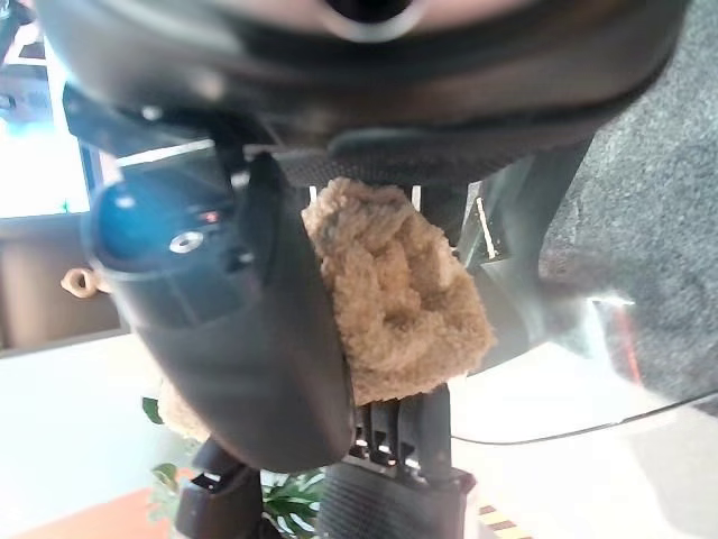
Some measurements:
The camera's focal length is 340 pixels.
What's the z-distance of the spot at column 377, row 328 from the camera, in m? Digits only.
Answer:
0.095
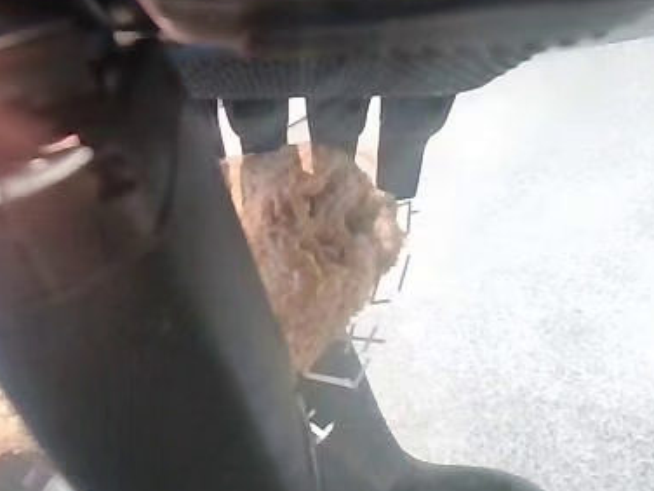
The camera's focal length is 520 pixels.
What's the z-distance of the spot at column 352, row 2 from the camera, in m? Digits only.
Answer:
0.055
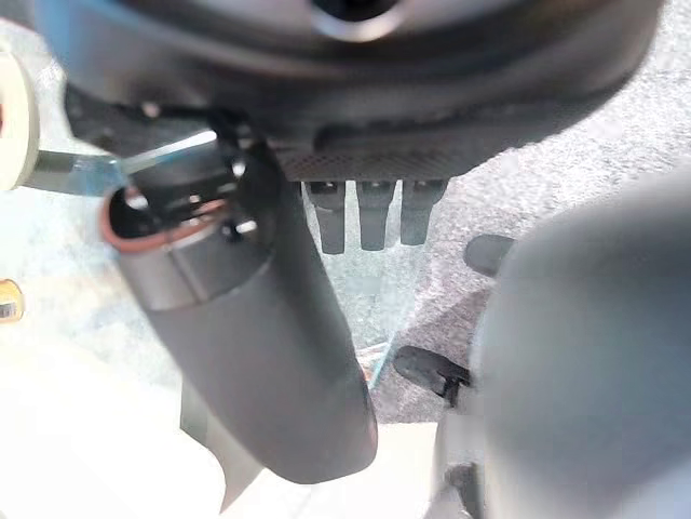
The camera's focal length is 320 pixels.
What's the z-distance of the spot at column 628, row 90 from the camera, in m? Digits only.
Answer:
0.501
